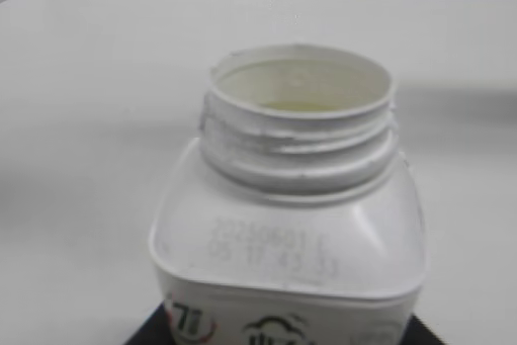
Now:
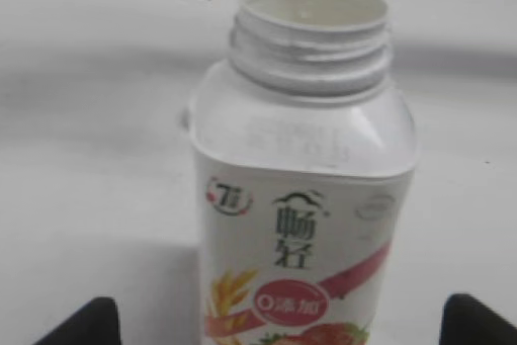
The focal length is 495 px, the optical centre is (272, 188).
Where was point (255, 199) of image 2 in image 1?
[219, 324]
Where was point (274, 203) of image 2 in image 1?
[244, 330]
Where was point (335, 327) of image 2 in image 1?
out of view
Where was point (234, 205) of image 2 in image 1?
[194, 331]
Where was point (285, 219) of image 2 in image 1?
out of view
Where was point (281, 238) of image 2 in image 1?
out of view
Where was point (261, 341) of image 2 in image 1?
out of view
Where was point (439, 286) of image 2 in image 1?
out of view
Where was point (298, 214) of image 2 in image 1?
out of view
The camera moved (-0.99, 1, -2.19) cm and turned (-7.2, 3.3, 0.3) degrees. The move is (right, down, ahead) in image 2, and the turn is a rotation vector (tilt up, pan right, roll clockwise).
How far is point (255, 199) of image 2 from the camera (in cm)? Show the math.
In image 1: (219, 324)
Lens distortion: small
With the camera's turn undone = (219, 324) rotated by (7.2, -3.3, -0.3) degrees = (192, 260)
Disparity in x = 192 - 255 = -63 px
Pixels from centre = 192 - 272 = -80 px
Depth = (focal length · move right - pixels from centre · move ahead) / disparity = (495 · (-0.99) - (-80) · (-2.19)) / (-63) = (-490.05 - 175.2) / (-63) = -665.25 / (-63) = 10.6 cm
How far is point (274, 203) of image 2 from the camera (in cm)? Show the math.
In image 1: (244, 330)
Lens distortion: small
With the camera's turn undone = (244, 330) rotated by (7.2, -3.3, -0.3) degrees = (217, 265)
Disparity in y = 265 - 203 = 62 px
Pixels from centre = 265 - 188 = 77 px
Depth = (focal length · move down - pixels from centre · move ahead) / disparity = (495 · 1 - 77 · (-2.19)) / 62 = (495 - (-168.63)) / 62 = 663.63 / 62 = 10.7 cm
